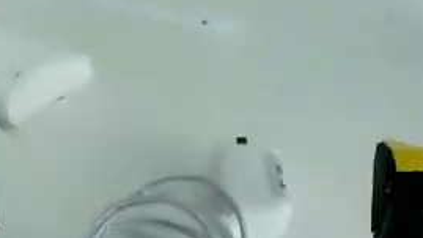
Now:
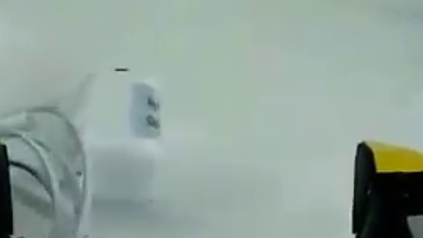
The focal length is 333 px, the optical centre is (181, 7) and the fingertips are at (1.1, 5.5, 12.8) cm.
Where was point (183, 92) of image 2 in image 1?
[292, 153]
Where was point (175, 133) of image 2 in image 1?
[296, 191]
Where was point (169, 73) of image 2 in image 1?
[274, 135]
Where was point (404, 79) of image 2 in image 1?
out of view
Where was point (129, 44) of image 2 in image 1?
[232, 110]
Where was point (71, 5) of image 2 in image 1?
[168, 69]
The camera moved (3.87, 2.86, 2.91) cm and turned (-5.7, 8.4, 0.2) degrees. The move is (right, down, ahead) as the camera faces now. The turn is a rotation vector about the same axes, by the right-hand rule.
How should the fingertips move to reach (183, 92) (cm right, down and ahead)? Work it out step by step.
In image 1: (292, 153)
Lens distortion: too large to triangulate
Estimated depth ≈ 18.5 cm
Right of the camera = (x - centre x) * depth / focal length = (183 - 181) * 18.5 / 333 = 0.1 cm
Down from the camera = (y - centre y) * depth / focal length = (92 - 7) * 18.5 / 333 = 4.7 cm
From the fingertips = (right, down, depth) - fingertips = (0.1, 4.7, 18.5) - (1.1, 5.5, 12.8) = (-1.0, -0.8, 5.7) cm
If I closed now, would that point be between the fingertips? no
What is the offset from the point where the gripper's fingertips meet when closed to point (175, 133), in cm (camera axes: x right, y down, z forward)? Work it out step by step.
In image 1: (296, 191)
Lens distortion: too large to triangulate
Estimated depth ≈ 15.6 cm
Right of the camera ≈ -0.3 cm
Down from the camera ≈ 6.2 cm
From the fingertips = (right, down, depth) - fingertips = (-0.3, 6.2, 15.6) - (1.1, 5.5, 12.8) = (-1.4, 0.7, 2.8) cm
If I closed now, would that point be between the fingertips? no
